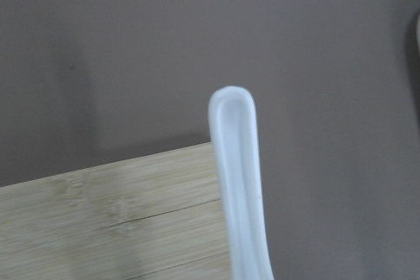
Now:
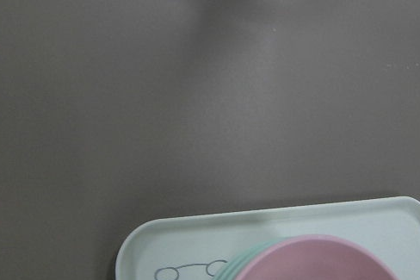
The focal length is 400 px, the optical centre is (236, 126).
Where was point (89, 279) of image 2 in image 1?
[389, 51]
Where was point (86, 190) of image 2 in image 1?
out of view
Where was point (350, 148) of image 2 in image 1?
out of view
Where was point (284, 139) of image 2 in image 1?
out of view
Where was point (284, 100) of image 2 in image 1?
out of view
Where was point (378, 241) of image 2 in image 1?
out of view
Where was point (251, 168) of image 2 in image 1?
out of view
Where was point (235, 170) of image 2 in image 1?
out of view
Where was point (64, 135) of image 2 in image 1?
out of view
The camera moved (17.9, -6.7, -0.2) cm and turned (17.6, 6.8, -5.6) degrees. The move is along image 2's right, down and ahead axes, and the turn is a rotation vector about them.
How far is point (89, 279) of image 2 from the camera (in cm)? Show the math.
Same point in image 1: (389, 51)
Lens distortion: small
Without the rotation = (389, 51) rotated by (-17.6, -6.8, 5.6) degrees = (336, 188)
Disparity in x = 336 - 89 = 247 px
Pixels from centre = 336 - 236 = 100 px
Depth = (focal length * move right - pixels from centre * move ahead) / disparity = (400 * 17.9 - 100 * (-0.2)) / 247 = (7160 - (-20)) / 247 = 7180 / 247 = 29.1 cm
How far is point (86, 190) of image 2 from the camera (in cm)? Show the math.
Same point in image 1: out of view, so can't triangulate
Depth: about 31.1 cm
